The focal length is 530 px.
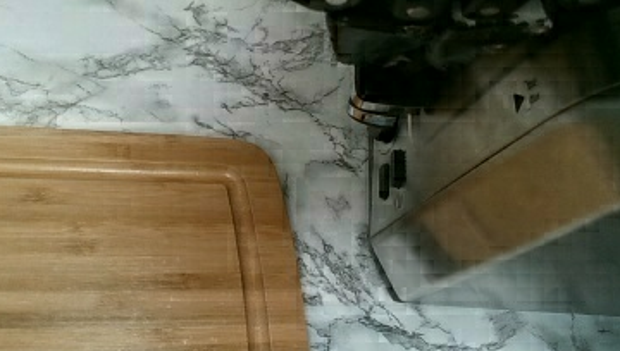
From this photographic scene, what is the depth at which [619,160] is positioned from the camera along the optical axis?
12.1cm

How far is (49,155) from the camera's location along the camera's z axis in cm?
23.4

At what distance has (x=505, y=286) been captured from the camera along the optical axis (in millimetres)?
227

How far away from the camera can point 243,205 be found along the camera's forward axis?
24.7 centimetres

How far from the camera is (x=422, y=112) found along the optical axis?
0.200m

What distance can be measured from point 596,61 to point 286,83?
0.191m

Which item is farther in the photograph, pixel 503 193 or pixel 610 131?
pixel 503 193

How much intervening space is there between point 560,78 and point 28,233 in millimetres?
206

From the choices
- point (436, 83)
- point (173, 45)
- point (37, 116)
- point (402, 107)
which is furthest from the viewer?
point (173, 45)

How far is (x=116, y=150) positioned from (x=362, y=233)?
12.6 centimetres

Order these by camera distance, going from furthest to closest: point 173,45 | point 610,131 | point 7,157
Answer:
point 173,45 → point 7,157 → point 610,131

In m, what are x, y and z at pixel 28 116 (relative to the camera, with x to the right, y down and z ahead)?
(-0.138, -0.029, 0.257)

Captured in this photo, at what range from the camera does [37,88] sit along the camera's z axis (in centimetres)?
26.3

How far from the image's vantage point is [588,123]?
0.123 metres

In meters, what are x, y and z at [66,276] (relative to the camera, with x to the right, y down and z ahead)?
(-0.101, 0.042, 0.219)

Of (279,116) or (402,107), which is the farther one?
(279,116)

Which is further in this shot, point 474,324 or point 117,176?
point 474,324

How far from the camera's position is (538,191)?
14.0 centimetres

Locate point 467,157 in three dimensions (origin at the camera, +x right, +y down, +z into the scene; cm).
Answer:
(4.8, -0.6, 16.5)

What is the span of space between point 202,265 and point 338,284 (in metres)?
0.069

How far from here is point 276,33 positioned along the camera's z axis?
30.2cm

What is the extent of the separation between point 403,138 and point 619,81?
0.352ft

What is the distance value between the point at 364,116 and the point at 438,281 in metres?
0.075
